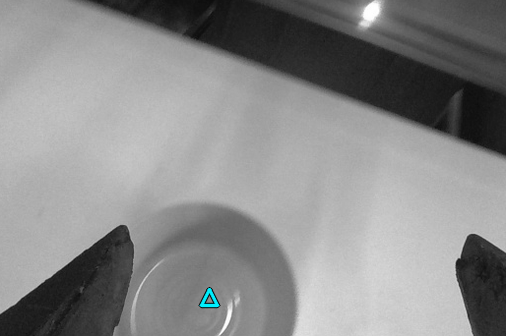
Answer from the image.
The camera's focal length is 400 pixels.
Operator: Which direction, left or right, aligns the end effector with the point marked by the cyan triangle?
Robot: Left.
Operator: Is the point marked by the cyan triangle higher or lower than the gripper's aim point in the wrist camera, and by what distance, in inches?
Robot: Down by 6.3 inches.
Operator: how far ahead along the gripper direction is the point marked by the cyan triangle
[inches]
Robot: 4.5 inches.
